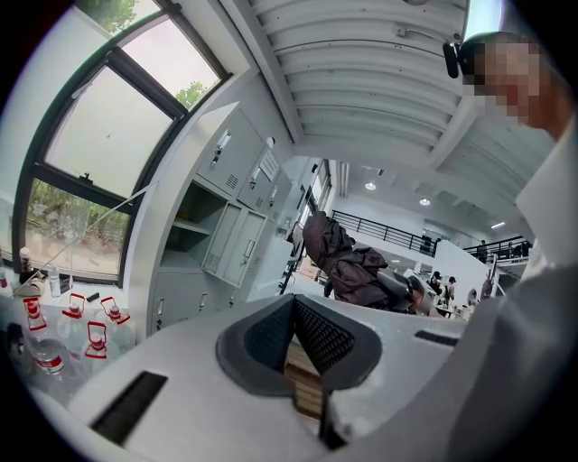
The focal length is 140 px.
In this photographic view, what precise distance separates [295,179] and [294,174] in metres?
0.105

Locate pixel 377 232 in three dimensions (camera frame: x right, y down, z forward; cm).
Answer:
(445.4, 11.2, 621.5)

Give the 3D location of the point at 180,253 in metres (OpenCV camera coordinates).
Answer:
(-0.693, 0.145, 0.718)

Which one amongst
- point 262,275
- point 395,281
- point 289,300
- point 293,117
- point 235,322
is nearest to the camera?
point 235,322

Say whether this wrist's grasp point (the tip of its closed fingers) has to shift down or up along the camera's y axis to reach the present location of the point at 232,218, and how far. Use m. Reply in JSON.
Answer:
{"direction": "up", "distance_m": 0.116}

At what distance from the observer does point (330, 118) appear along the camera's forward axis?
1446 mm

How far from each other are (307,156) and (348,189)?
17.207 feet

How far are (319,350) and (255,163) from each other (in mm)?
924

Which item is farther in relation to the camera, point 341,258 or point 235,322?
point 341,258

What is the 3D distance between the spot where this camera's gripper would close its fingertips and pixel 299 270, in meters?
4.461

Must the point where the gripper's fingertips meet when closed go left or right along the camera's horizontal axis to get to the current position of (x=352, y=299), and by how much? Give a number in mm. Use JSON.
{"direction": "right", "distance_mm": 84}

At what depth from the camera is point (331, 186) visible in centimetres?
659.6

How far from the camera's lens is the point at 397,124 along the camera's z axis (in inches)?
42.05

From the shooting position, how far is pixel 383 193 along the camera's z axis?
5524 millimetres

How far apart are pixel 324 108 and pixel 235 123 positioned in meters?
1.414

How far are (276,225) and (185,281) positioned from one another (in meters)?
0.956

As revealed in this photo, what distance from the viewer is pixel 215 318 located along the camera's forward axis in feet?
0.215

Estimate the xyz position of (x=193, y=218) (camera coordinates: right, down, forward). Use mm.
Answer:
(-666, -79, 828)

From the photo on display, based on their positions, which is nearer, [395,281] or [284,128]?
[395,281]

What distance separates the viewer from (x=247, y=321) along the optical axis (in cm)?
6.4

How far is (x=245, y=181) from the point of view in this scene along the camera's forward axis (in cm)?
78.5

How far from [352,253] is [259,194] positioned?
2.775ft

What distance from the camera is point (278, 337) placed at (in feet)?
0.259

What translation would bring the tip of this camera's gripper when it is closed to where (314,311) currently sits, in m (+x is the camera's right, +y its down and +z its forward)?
(0.008, 0.000, -0.030)

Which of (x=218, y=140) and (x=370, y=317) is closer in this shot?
(x=370, y=317)

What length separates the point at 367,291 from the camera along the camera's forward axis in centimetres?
16.8

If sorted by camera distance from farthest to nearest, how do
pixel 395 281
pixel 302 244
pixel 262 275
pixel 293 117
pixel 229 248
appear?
pixel 302 244 > pixel 293 117 > pixel 262 275 > pixel 229 248 > pixel 395 281
